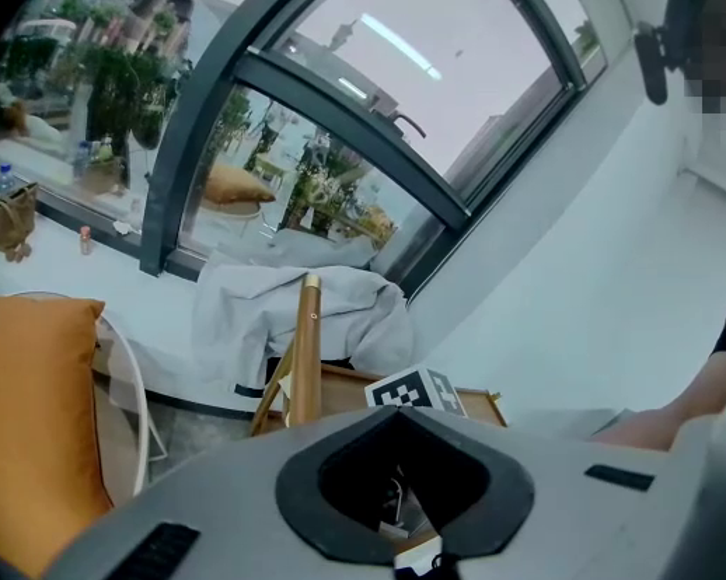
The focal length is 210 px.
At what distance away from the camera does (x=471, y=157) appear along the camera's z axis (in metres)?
0.620

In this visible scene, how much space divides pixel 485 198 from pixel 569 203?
293mm

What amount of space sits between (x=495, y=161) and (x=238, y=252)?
0.991m

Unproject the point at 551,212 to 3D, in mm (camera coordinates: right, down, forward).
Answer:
(551, -247, 470)

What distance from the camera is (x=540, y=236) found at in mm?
486

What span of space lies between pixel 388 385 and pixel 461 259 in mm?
645

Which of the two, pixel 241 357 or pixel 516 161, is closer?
pixel 241 357

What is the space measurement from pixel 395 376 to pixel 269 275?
60.3 cm

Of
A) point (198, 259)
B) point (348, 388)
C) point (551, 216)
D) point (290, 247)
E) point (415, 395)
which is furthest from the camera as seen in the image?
point (290, 247)

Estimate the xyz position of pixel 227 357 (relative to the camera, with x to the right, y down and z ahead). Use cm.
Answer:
(-34.9, 16.7, 48.8)

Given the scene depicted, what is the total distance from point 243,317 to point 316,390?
0.525m

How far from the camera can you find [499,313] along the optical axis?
1.979ft

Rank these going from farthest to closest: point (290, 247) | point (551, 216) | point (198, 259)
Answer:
point (290, 247) → point (198, 259) → point (551, 216)

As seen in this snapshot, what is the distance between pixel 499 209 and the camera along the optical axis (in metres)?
0.630

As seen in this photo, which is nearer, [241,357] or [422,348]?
[241,357]

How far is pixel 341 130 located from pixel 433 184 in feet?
1.051

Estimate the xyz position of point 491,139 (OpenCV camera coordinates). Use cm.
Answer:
(43.3, -54.7, 58.3)

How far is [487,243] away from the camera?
2.094 ft

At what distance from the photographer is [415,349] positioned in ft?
2.462

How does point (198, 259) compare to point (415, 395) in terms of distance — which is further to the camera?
point (198, 259)

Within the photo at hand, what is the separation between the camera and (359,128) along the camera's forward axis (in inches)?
19.62

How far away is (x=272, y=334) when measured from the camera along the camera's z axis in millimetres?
588

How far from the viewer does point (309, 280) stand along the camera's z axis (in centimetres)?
28.7
